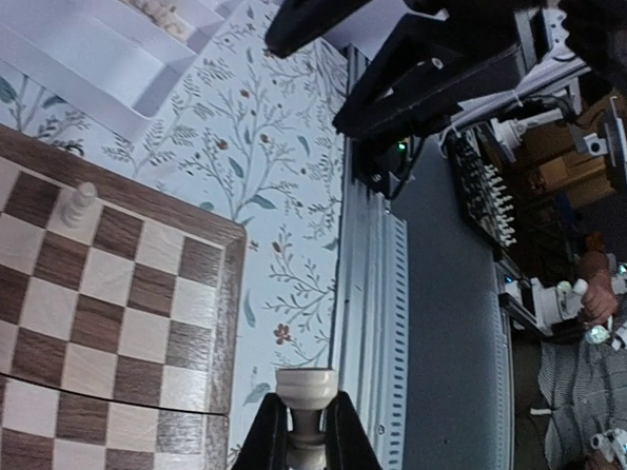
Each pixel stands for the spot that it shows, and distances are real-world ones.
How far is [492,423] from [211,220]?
1.989ft

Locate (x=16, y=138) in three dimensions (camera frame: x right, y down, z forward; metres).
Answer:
(-0.189, -0.060, 0.168)

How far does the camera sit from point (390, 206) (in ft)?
1.621

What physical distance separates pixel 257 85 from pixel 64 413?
36.4cm

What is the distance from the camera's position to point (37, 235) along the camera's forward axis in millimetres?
167

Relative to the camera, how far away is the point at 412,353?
42.4cm

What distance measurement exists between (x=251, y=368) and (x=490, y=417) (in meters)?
0.506

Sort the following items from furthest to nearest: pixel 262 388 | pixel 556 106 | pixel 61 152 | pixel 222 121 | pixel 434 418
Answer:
pixel 556 106
pixel 434 418
pixel 222 121
pixel 262 388
pixel 61 152

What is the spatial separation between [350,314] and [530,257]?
3.312m

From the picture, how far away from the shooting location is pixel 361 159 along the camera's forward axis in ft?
1.537

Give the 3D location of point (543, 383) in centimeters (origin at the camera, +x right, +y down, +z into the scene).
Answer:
(62.2, 40.3, 78.3)

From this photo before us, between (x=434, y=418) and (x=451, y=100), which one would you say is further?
(x=434, y=418)

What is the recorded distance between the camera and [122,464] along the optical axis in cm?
15.9

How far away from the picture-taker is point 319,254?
36.5cm

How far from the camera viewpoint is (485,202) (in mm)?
790

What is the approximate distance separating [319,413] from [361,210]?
0.370m

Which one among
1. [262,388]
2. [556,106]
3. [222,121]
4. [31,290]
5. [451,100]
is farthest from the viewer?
[556,106]

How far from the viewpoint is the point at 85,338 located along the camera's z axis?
171 millimetres

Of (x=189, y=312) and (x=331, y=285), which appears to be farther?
(x=331, y=285)

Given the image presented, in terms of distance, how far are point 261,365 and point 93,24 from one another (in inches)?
13.43

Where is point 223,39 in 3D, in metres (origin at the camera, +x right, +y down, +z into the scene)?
(-0.104, -0.229, 0.370)

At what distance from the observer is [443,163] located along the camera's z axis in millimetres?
711
